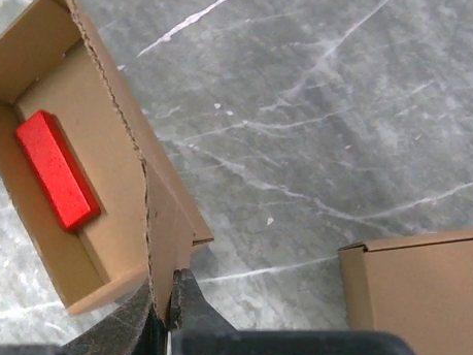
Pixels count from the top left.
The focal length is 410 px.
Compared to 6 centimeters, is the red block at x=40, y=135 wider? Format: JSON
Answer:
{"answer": false}
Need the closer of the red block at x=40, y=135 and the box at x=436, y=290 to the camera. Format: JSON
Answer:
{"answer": "box"}
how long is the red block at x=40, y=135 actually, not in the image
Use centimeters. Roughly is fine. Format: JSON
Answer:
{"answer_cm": 9}
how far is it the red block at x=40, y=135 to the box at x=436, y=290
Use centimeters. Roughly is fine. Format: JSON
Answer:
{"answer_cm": 27}
